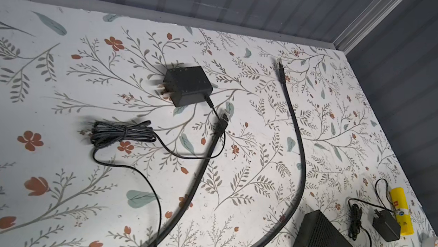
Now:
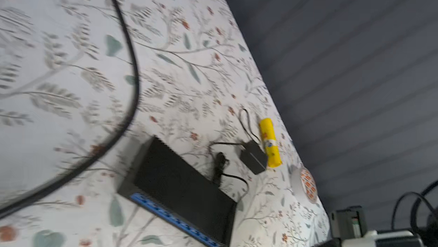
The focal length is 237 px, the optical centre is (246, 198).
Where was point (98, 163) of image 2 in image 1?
[283, 228]
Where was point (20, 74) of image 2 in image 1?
[250, 172]
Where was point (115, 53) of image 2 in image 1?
[292, 149]
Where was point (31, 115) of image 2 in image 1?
[254, 196]
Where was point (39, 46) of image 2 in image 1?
[258, 152]
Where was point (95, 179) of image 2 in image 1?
[281, 239]
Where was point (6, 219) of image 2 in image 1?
out of view
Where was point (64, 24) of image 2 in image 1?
[268, 135]
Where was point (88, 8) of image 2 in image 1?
[278, 121]
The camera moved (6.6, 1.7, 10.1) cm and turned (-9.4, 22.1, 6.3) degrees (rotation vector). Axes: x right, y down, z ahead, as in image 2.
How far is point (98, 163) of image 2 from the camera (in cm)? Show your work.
Same point in image 1: (283, 228)
Lens distortion: small
Without the rotation = (283, 228) rotated by (9.4, -22.1, -6.3) degrees = (191, 190)
Disparity in x = 191 − 98 = 93 px
Pixels from centre = 191 − 246 = -55 px
Depth = (focal length × move right − pixels from centre × move ahead) / disparity = (237 × 6.6 − (-55) × 10.1) / 93 = (1564.2 − (-555.5)) / 93 = 2119.7 / 93 = 22.8 cm
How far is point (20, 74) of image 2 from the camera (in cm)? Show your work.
Same point in image 1: (250, 172)
Lens distortion: small, but non-square pixels can throw off triangulation
Depth ≈ 20.0 cm
